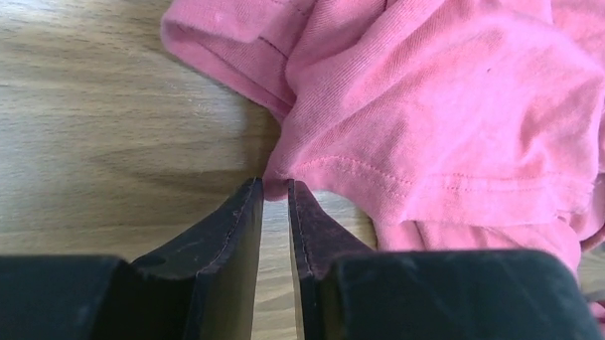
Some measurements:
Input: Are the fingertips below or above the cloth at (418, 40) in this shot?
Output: In the shot, the fingertips are below the cloth at (418, 40).
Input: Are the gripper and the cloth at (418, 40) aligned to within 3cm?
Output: No
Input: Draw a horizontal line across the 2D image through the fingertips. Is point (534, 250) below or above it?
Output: Point (534, 250) appears below the fingertips in the 2D image.
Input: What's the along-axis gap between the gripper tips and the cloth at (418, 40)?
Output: Still 1.3in.
